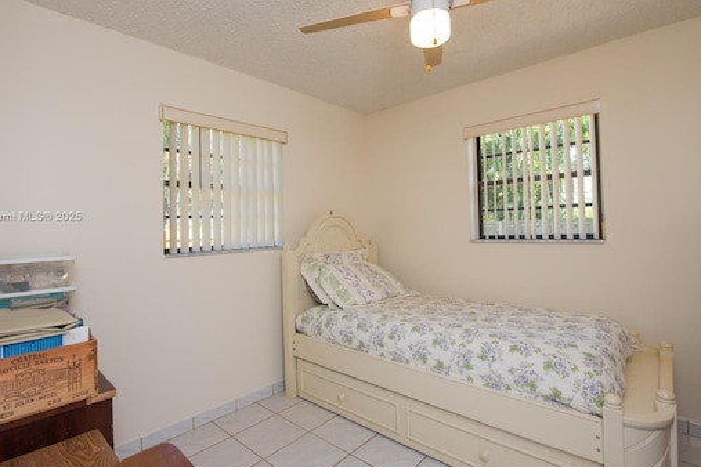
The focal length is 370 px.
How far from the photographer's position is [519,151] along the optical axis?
2.81 m

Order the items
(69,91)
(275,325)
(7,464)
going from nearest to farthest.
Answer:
(7,464)
(69,91)
(275,325)

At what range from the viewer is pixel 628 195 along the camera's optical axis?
2.37m

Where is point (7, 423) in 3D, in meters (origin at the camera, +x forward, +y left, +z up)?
(1.13, 1.04, -0.57)

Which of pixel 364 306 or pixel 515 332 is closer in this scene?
pixel 515 332

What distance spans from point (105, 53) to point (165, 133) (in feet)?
1.70

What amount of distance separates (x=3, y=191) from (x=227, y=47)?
4.67ft

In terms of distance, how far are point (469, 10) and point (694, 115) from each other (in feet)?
4.86

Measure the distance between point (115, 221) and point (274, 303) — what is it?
1264mm

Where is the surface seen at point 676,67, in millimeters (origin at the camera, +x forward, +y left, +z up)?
(2188, -1952, 1002)

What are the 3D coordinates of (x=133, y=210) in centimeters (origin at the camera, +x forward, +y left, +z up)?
(216, 128, 14)

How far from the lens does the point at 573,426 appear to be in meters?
1.59

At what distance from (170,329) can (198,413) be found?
61 cm

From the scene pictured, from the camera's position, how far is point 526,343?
1.82 metres

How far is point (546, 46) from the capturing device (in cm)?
239

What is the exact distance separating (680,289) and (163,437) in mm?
3239

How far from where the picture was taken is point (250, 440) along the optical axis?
2289 mm

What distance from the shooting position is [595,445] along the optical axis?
60.6 inches

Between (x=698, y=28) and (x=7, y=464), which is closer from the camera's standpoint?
(x=7, y=464)

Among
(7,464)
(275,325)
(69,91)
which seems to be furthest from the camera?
(275,325)

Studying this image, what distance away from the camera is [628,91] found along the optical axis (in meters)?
2.33

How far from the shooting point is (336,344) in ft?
8.23

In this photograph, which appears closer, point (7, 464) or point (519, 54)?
point (7, 464)
